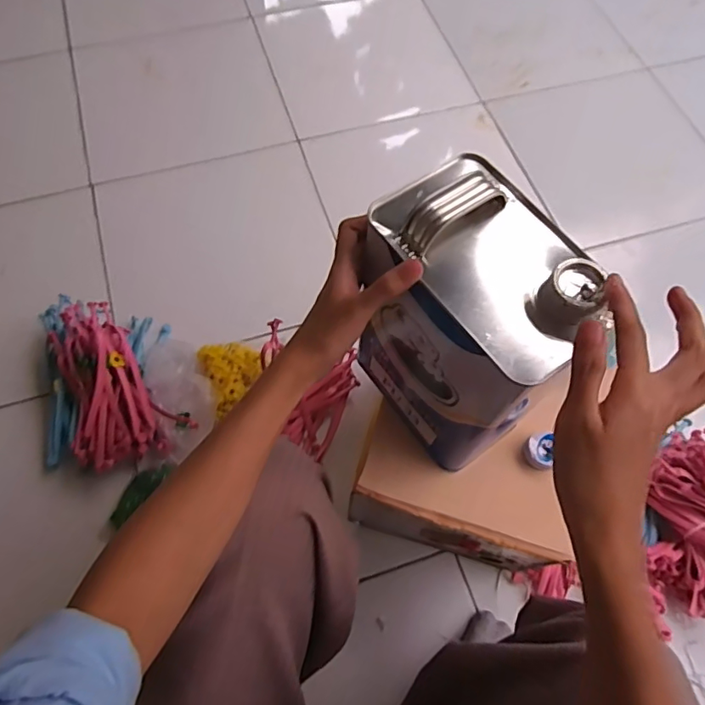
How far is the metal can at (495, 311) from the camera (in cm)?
44.4
